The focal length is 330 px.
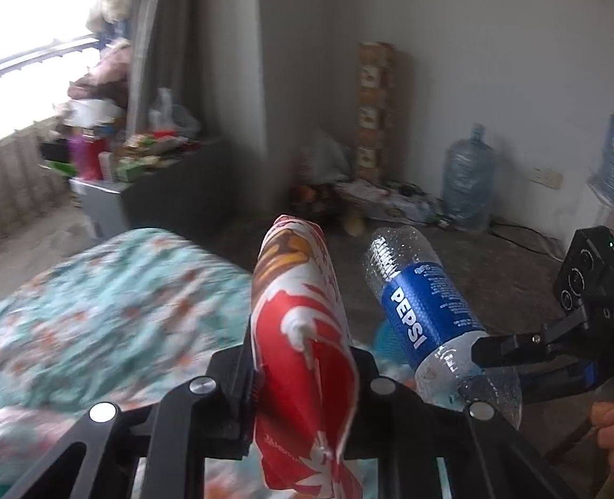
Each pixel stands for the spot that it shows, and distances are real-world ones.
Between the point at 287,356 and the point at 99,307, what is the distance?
35.6cm

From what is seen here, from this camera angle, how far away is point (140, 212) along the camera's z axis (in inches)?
37.69

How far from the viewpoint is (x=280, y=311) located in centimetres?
9.2

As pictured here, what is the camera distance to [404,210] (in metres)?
1.40

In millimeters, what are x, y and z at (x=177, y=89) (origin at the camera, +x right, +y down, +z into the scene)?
(-552, -693, 1208)

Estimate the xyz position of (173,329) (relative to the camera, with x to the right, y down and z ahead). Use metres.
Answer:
(-0.144, 0.087, 0.326)

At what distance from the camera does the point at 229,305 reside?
1.177 feet

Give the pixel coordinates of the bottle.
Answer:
(429,320)

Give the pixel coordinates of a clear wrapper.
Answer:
[3, 426]

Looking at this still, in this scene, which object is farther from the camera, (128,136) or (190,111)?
(190,111)

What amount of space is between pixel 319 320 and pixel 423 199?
1.48 metres

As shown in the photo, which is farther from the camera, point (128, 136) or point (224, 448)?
point (128, 136)

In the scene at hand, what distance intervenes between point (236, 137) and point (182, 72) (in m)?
0.40

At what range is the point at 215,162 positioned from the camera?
1.24 metres

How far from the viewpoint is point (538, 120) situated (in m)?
1.16

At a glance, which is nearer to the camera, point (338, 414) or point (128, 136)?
point (338, 414)

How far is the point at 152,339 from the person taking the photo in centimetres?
31.3

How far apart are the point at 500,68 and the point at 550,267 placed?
92.3cm

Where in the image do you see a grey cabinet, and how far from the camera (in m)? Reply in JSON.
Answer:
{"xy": [159, 197], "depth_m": 1.014}

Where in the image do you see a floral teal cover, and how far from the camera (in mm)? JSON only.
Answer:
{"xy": [73, 314], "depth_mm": 323}

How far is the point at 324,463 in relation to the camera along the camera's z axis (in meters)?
0.07
